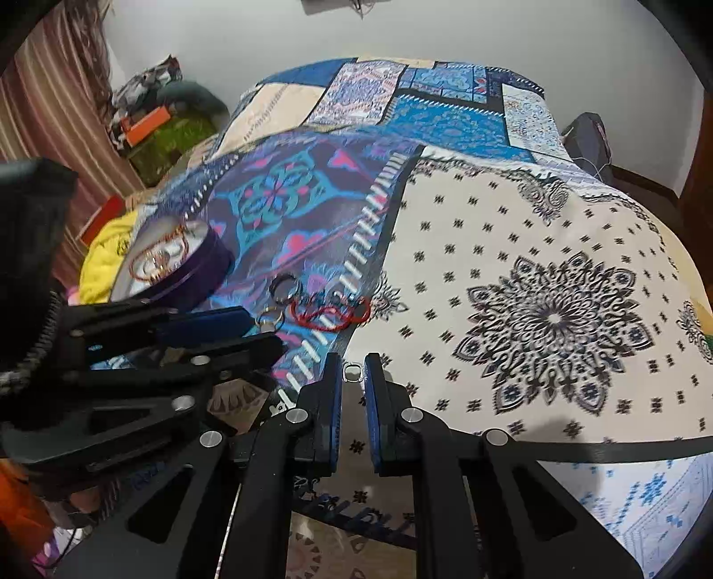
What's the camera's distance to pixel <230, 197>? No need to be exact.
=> Pixel <230, 197> sits about 23 cm away.
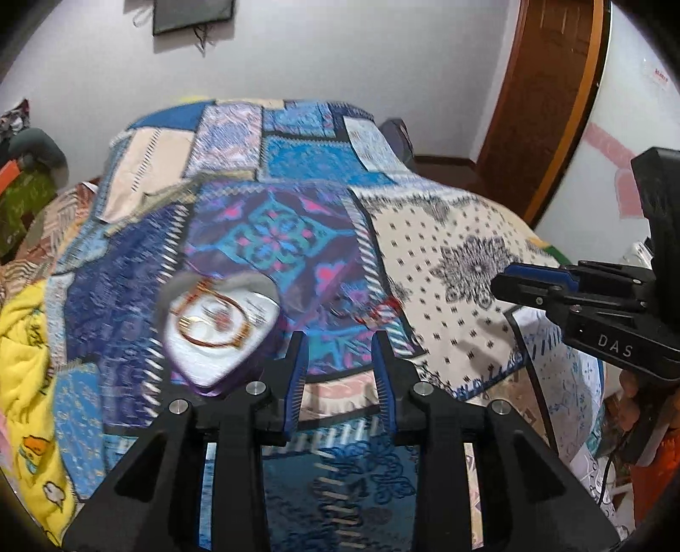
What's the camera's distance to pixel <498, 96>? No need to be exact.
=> Pixel <498, 96> sits about 138 cm away.
